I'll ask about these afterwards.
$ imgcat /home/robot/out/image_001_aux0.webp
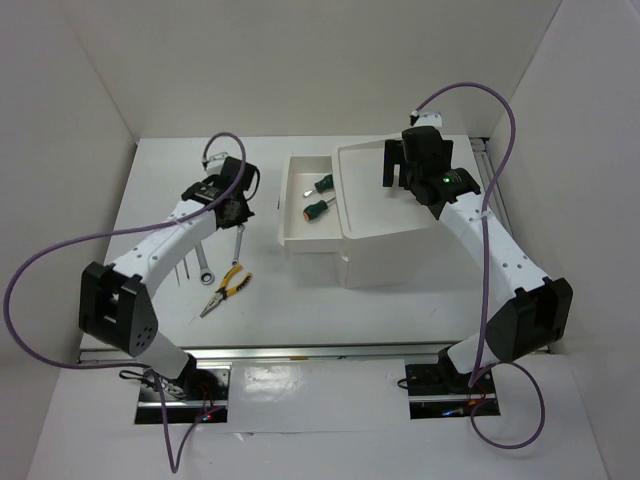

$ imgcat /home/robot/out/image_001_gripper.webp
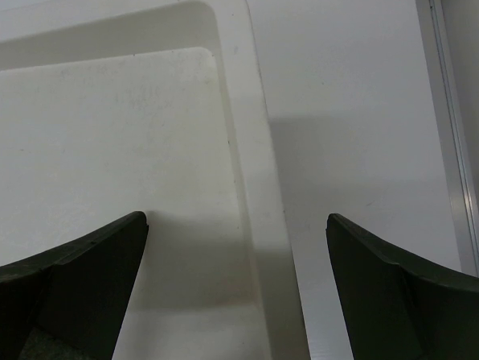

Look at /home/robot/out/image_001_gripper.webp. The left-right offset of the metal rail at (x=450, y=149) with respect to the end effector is 29.3 cm right.
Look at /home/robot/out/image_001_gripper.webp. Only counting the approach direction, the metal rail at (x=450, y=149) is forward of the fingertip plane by 24.0 cm.
